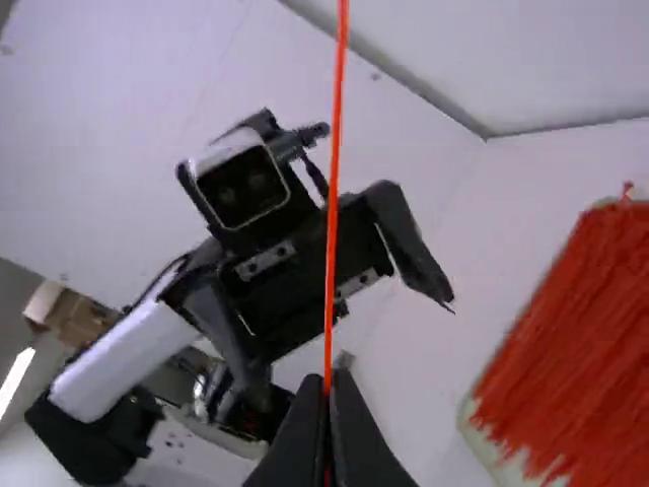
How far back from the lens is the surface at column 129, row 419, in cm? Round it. Its depth is about 43 centimetres.
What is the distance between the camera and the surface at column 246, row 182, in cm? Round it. Its depth is about 21 centimetres.
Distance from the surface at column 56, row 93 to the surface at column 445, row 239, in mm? 870 millimetres or so.
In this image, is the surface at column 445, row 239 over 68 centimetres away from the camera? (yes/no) yes
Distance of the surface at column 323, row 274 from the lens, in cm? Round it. Around 25 centimetres.
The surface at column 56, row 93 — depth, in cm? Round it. I'd estimate 80 centimetres.
